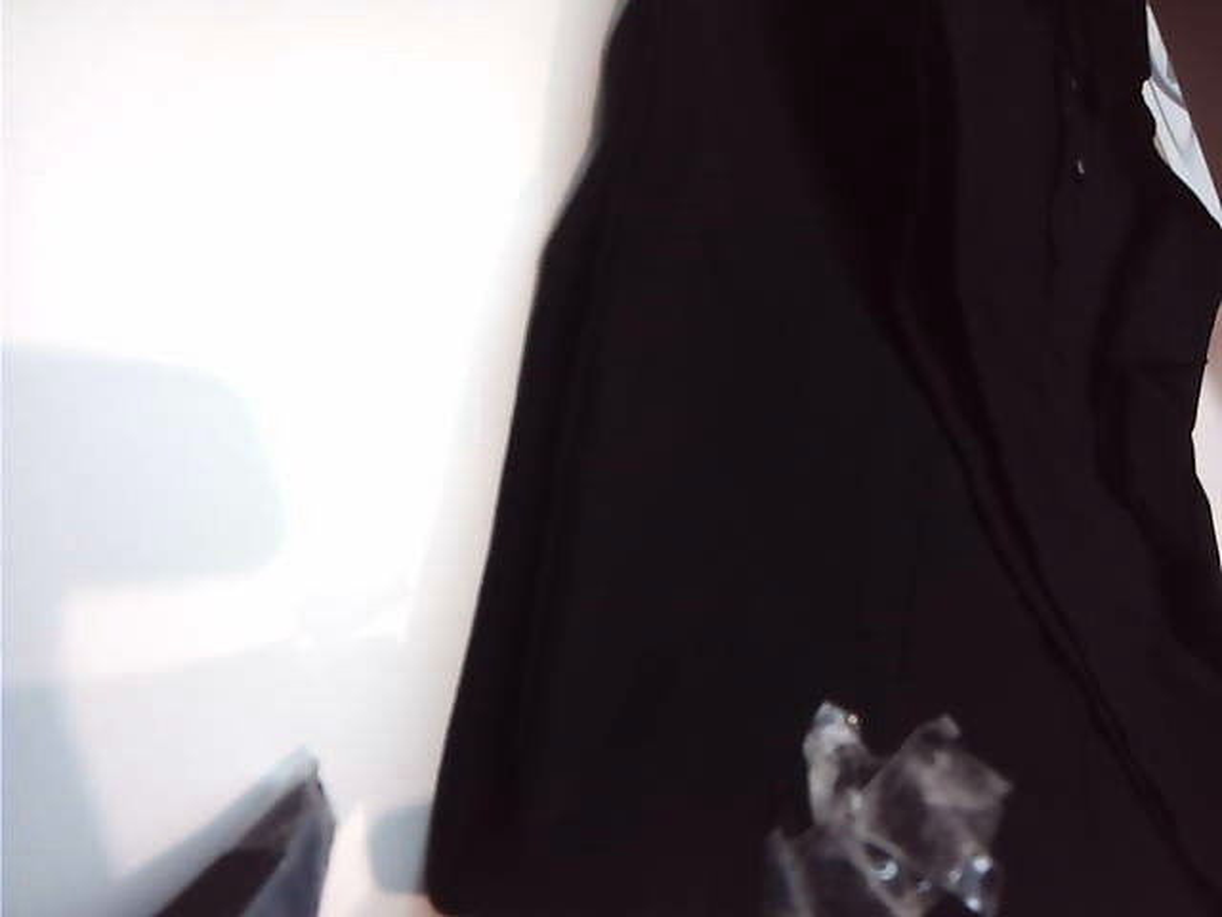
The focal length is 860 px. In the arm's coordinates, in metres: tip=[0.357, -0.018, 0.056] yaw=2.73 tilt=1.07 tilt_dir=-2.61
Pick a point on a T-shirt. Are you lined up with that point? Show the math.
T-shirt: at (800, 476)
Going straight down, the gripper lands at: (383, 787)
Gap right in the image: about 0.097 m
Gap up in the image: about 0.063 m
Image right, in the arm's axes = (cos(yaw), sin(yaw)) = (cos(2.73), sin(2.73)) = (-0.916, 0.400)
Image up, in the arm's axes = (-sin(yaw), cos(yaw)) = (-0.400, -0.916)
Move = gap right * image right + gap up * image up = 0.097 * (-0.916, 0.400) + 0.063 * (-0.400, -0.916) = (-0.114, -0.019) m
Target = tip + move = (0.357, -0.018) + (-0.114, -0.019) = (0.243, -0.037) m
Length of the move = sqrt((-0.114)^2 + (-0.019)^2) = 0.116 m
Lined up (within 0.02 m)? 0.116 >= 0.02, so no
